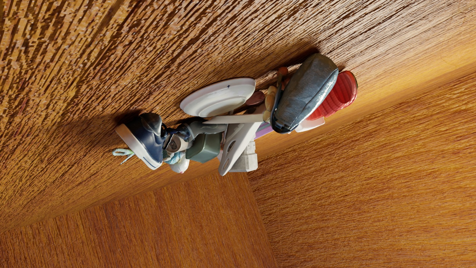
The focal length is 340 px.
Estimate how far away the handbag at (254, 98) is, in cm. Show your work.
Opposite edges: (261, 91), (248, 105)
True size across the line of sight ≈ 5.3 cm
Size in pixels = √((261 − 248)² + (105 − 91)²) = 19 px
Distance from the camera = focal length × true size ÷ size in pixels = 340 × 5.3 ÷ 19 = 94.8 cm
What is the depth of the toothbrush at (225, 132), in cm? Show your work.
Opposite edges: (232, 110), (221, 147)
True size across the line of sight ≈ 11.3 cm
Size in pixels = √((232 − 221)² + (147 − 110)²) = 39 px
Distance from the camera = focal length × true size ÷ size in pixels = 340 × 11.3 ÷ 39 = 98.5 cm
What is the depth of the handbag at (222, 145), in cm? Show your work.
Opposite edges: (225, 130), (219, 160)
True size across the line of sight ≈ 12.2 cm
Size in pixels = √((225 − 219)² + (160 − 130)²) = 31 px
Distance from the camera = focal length × true size ÷ size in pixels = 340 × 12.2 ÷ 31 = 133.8 cm
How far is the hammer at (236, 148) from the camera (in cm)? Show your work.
Opposite edges: (238, 123), (238, 172)
True size across the line of sight ≈ 17.1 cm
Size in pixels = 172 − 123 = 49 px
Distance from the camera = focal length × true size ÷ size in pixels = 340 × 17.1 ÷ 49 = 118.7 cm
